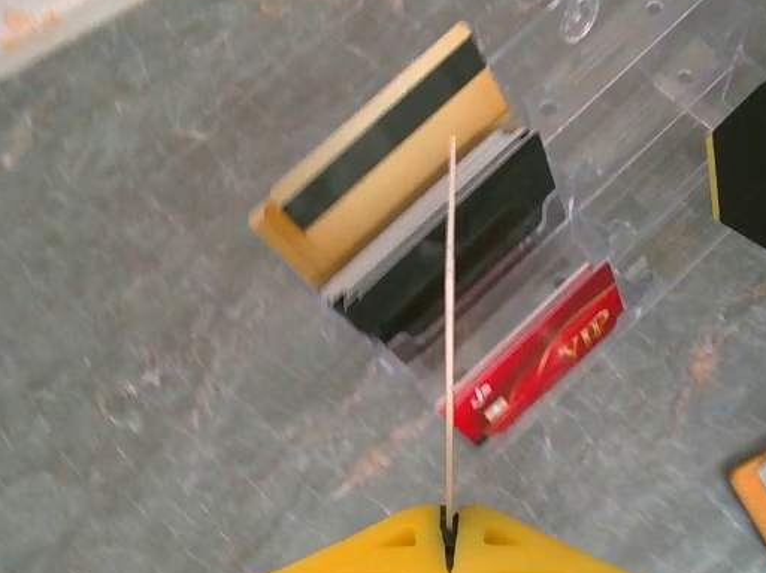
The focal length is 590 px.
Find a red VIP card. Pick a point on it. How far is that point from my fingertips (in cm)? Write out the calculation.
Where the fingertips would meet: pixel (449, 538), depth ≈ 9.4 cm
Red VIP card: pixel (577, 318), depth ≈ 24.9 cm
Forward = object depth − fingertip depth = 24.9 − 9.4 = 15.5 cm
Right of the fingertips ≈ 5.6 cm
Down from the fingertips ≈ -3.6 cm
Distance = √(forward² + right² + down²) = √(15.5² + 5.6² + (-3.6)²) = 16.9 cm
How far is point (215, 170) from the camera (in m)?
0.324
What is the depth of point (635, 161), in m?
0.298
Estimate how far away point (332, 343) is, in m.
0.297
